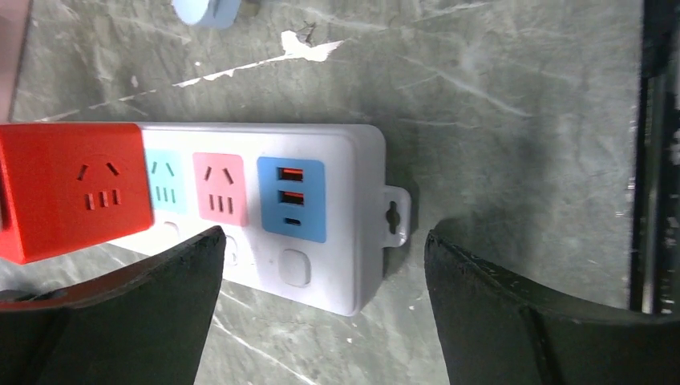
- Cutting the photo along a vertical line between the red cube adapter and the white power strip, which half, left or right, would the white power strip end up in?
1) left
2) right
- 2)
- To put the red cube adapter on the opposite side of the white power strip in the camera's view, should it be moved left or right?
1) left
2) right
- 2)
